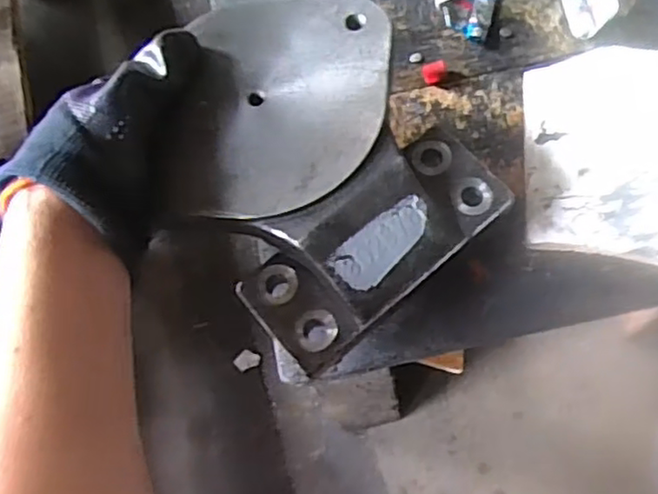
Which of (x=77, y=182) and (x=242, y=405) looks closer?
(x=77, y=182)

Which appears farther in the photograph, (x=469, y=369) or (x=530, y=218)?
(x=469, y=369)

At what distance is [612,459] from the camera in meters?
0.65

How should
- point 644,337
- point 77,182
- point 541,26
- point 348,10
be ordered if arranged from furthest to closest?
point 644,337 → point 541,26 → point 348,10 → point 77,182

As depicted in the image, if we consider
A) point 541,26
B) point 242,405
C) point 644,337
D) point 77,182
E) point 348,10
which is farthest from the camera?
point 242,405

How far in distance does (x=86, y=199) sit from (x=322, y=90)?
0.13 m

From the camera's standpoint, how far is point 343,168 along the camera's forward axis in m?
0.33

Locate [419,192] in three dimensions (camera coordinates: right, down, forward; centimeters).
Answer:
(4.6, -2.8, 33.3)

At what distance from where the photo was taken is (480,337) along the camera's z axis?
0.38 metres

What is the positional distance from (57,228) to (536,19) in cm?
32.7

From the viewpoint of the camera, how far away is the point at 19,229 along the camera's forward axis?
284 millimetres

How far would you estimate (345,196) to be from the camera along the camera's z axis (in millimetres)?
330

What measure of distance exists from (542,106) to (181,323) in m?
0.45

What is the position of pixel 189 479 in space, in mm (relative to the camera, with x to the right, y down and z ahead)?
(-137, 228, 672)

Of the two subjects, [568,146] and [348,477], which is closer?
[568,146]

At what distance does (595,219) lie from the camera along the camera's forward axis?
37.7 cm

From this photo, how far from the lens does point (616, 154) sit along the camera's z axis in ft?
1.27

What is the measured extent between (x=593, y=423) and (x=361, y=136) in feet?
1.54

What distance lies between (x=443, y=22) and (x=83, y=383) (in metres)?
0.32

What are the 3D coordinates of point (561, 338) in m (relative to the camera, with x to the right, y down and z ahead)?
(0.240, 0.094, 0.675)

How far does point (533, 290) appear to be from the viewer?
38.2 cm

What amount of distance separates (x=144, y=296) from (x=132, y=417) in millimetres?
438

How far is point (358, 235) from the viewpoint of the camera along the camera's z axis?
12.97 inches
